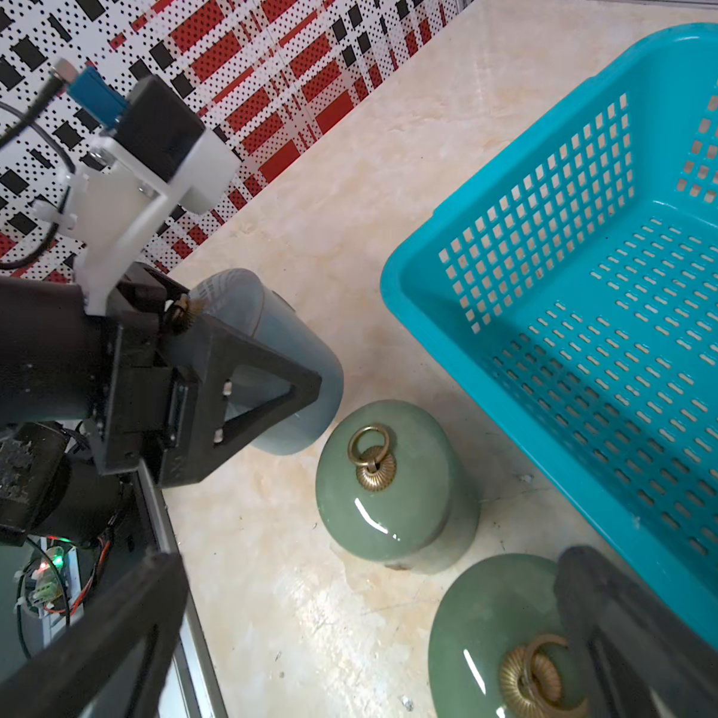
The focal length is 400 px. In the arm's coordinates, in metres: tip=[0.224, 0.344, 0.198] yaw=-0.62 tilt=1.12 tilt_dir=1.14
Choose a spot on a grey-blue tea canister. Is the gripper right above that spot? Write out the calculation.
Grey-blue tea canister: at (249, 298)
Where the gripper would land: (451, 620)
Offset right in the image ≈ -0.074 m
Offset up in the image ≈ 0.130 m
Image right, in the arm's axes = (cos(yaw), sin(yaw)) = (cos(-0.62), sin(-0.62)) = (0.814, -0.581)
Image up, in the arm's axes = (-sin(yaw), cos(yaw)) = (0.581, 0.814)
Move = offset right · image right + offset up · image up = -0.074 · (0.814, -0.581) + 0.130 · (0.581, 0.814) = (0.015, 0.149) m
New position = tip + move = (0.224, 0.344) + (0.015, 0.149) = (0.239, 0.493) m
Length of the move = √(0.015² + 0.149²) = 0.150 m
Lined up (within 0.02 m)? 0.150 ≥ 0.02, so no
